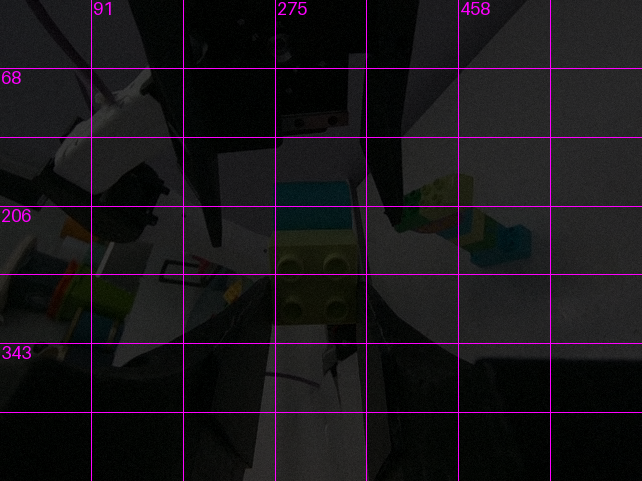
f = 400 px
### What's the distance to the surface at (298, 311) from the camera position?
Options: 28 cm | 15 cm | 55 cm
15 cm

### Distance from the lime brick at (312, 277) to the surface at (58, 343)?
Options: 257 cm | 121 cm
257 cm

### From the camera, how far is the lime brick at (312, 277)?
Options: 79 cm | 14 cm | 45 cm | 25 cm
14 cm

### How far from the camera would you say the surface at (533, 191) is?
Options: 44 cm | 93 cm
44 cm

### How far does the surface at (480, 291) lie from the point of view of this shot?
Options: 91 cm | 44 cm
44 cm

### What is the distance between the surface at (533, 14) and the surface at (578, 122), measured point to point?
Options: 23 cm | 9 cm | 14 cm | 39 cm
23 cm

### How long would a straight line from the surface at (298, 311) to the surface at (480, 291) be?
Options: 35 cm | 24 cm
35 cm

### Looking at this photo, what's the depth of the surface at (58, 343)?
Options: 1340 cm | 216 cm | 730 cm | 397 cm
216 cm

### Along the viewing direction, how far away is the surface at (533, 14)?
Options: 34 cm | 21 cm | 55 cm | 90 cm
55 cm

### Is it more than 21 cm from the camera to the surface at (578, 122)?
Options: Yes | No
Yes

